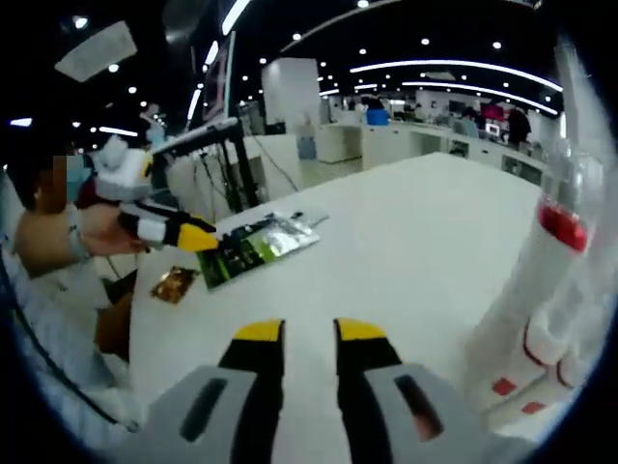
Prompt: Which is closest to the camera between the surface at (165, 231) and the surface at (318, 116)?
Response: The surface at (165, 231).

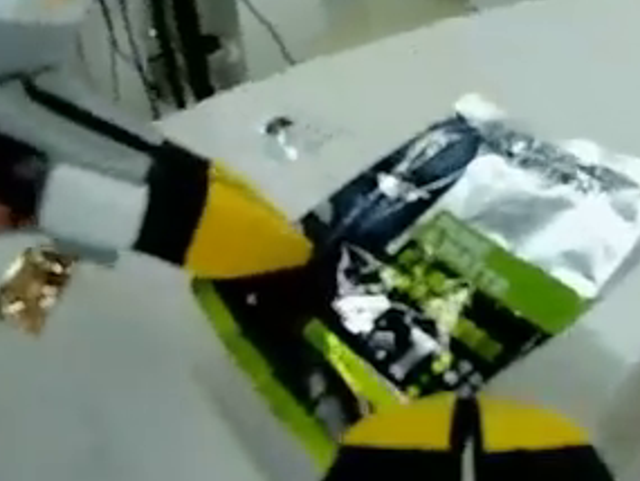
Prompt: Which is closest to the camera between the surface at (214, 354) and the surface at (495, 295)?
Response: The surface at (495, 295).

